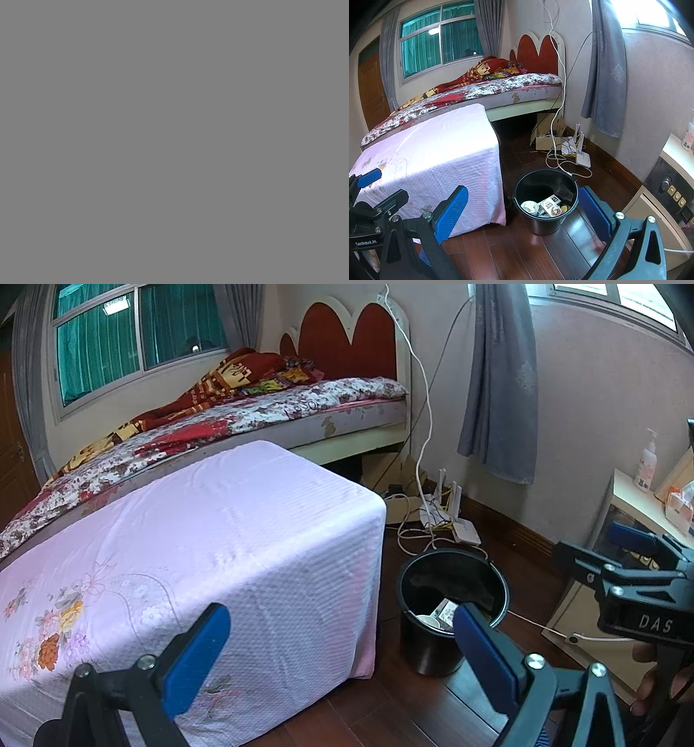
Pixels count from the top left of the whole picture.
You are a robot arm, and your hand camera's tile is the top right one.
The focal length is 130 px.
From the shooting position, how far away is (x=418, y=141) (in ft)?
1.472

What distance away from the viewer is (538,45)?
1089mm

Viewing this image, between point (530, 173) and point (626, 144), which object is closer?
point (530, 173)

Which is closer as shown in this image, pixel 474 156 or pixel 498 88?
pixel 474 156

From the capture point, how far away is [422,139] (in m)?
0.455

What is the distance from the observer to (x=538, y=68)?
1.255 metres

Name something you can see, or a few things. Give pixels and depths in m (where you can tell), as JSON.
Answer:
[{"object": "printed carton", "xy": [550, 208], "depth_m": 0.492}, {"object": "bed", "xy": [500, 95], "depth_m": 0.868}, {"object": "white cup", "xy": [529, 206], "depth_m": 0.494}, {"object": "open cardboard box", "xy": [543, 138], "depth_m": 1.005}, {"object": "white router", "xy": [582, 159], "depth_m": 0.867}, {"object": "black bucket", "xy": [543, 224]}]

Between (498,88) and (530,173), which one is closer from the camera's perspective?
(530,173)

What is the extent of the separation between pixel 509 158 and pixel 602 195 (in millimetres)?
709

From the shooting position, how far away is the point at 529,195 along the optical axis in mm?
587

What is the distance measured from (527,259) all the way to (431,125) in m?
0.809

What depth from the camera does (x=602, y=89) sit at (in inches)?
22.11

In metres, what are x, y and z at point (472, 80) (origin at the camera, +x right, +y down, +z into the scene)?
(-0.665, -0.895, 1.480)

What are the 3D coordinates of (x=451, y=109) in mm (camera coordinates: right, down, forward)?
(-480, -262, 770)

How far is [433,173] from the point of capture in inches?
12.84

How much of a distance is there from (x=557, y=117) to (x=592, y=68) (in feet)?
2.061

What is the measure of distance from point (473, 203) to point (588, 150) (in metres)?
0.927

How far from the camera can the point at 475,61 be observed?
1823 mm
